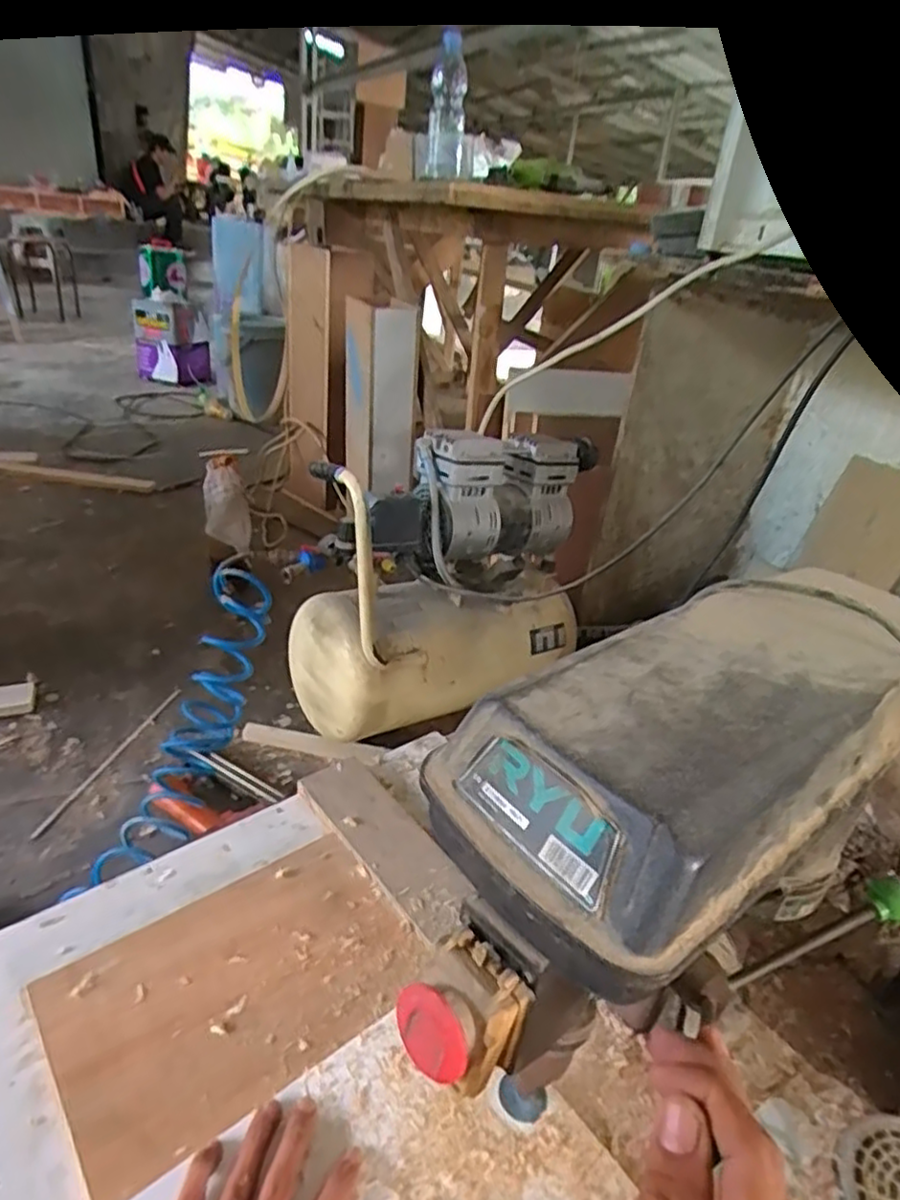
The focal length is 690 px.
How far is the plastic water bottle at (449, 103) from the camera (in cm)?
122.2
